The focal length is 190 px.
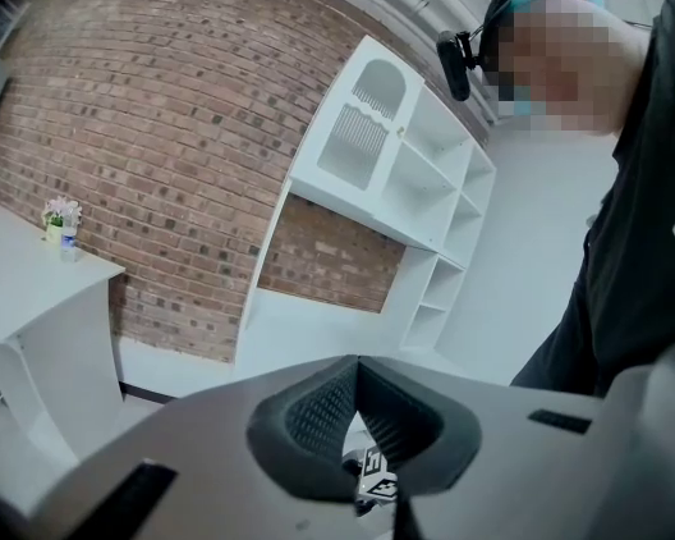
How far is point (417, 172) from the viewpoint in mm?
791

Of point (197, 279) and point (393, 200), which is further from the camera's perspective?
point (393, 200)

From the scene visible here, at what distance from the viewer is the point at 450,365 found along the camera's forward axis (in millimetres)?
1004

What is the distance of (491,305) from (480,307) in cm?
7.8

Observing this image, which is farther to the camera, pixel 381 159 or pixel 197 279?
pixel 197 279

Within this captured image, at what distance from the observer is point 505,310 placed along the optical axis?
35.44 inches

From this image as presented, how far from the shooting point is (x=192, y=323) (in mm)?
804

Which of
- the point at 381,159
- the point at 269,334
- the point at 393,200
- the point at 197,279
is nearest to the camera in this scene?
the point at 381,159

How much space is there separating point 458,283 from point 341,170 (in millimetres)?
874

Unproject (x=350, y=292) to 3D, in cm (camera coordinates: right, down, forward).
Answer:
(7.3, 12.4, 105.7)

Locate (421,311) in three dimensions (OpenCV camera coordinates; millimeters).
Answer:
(509, 259, 1097)

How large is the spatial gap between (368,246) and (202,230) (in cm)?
79.8

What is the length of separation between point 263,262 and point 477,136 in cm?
189.9

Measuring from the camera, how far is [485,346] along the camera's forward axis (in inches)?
37.19

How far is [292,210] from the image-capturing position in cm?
84.0

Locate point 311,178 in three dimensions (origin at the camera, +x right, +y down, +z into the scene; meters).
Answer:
(-0.080, -0.267, 0.532)

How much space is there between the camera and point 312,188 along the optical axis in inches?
22.91

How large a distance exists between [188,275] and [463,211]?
1454 millimetres

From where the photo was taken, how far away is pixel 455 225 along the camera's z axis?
40.32 inches

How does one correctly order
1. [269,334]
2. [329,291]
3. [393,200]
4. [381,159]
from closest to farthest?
[381,159]
[269,334]
[393,200]
[329,291]

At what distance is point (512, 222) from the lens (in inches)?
38.08

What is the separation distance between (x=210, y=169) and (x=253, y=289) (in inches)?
21.71

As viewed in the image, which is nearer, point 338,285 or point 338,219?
point 338,219
